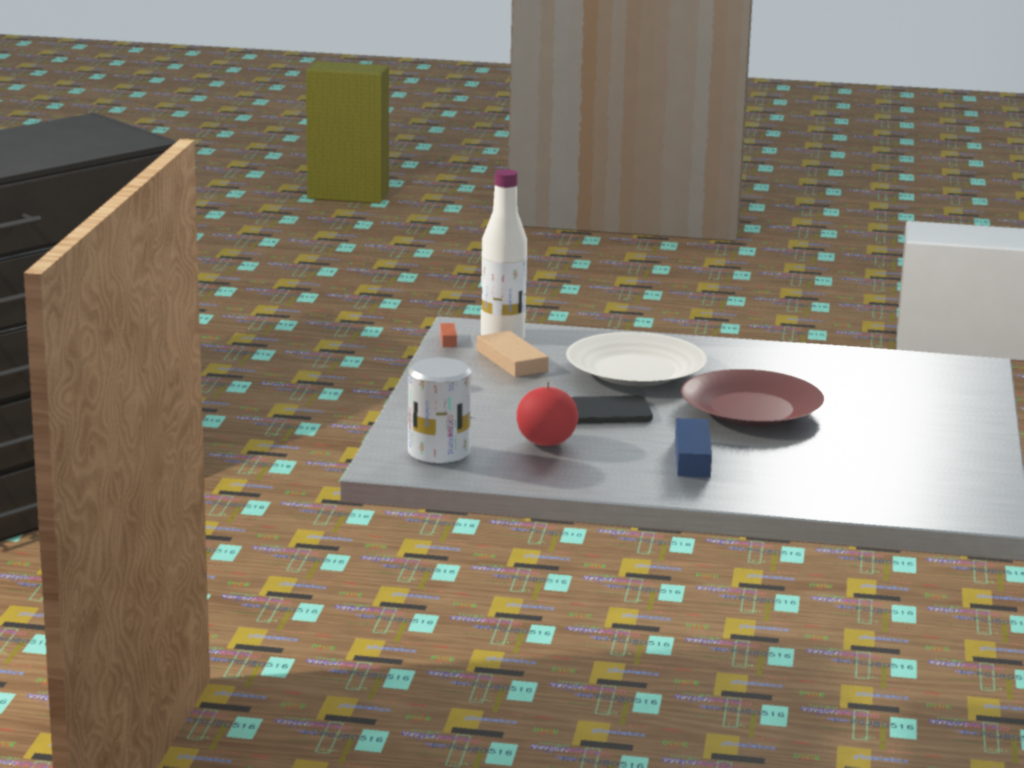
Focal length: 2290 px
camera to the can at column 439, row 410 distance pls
approx. 2.67 m
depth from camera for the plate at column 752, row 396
approx. 2.91 m
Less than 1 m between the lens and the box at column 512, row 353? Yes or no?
no
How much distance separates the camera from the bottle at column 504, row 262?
approx. 3.05 m
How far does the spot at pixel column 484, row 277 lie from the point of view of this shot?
approx. 3.07 m
